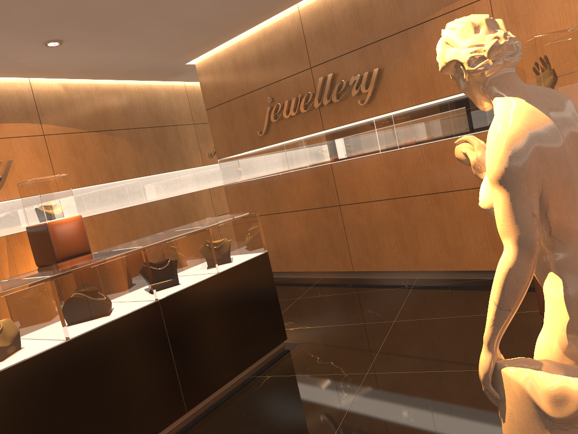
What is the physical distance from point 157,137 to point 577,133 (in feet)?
24.3

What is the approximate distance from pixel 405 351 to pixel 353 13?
3.57 meters

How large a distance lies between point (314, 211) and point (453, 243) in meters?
1.88

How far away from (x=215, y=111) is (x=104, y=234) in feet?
7.72

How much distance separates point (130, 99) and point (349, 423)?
6.29 metres

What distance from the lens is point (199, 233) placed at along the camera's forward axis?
146 inches

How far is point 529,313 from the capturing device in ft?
12.9

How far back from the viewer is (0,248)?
5.88 metres

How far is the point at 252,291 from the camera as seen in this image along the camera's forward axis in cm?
410

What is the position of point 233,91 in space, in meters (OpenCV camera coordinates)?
(-0.76, -1.73, 6.92)

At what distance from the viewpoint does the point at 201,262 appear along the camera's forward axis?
3681 millimetres

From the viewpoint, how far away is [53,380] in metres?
2.68

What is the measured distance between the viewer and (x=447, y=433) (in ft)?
8.56

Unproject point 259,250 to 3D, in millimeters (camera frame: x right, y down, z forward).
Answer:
(-252, 285, 4249)

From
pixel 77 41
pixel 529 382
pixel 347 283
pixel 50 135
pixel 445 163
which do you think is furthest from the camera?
pixel 50 135

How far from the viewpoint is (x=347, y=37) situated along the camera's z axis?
5.47 m

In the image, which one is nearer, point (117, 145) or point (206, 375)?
point (206, 375)

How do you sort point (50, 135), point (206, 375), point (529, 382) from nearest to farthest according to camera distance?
point (529, 382) < point (206, 375) < point (50, 135)

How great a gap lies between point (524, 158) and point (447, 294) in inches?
152

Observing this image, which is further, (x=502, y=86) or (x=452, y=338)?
(x=452, y=338)

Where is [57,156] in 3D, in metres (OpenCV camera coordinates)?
(-3.06, -0.79, 6.60)

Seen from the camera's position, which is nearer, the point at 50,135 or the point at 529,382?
the point at 529,382

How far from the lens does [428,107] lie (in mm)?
5003
